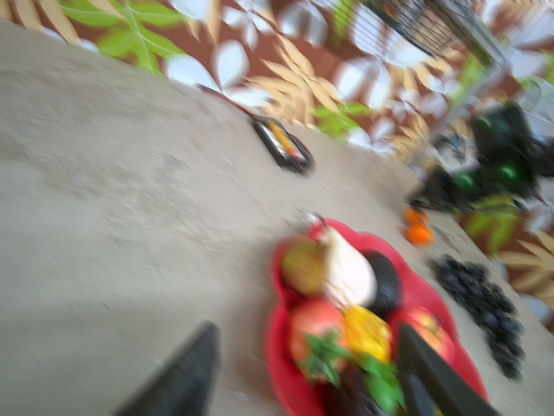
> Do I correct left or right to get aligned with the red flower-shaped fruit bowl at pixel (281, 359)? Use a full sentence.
The lateral correction needed for the red flower-shaped fruit bowl at pixel (281, 359) is to the left.
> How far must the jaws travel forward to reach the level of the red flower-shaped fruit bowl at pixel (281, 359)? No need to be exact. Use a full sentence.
Depth-wise, along the approach, the red flower-shaped fruit bowl at pixel (281, 359) lies in front of the fingers by 55 mm.
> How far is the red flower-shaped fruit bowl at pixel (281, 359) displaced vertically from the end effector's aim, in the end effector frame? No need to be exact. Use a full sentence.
In the end effector frame, the vertical misalignment between the approach axis and the red flower-shaped fruit bowl at pixel (281, 359) is 100 mm down.
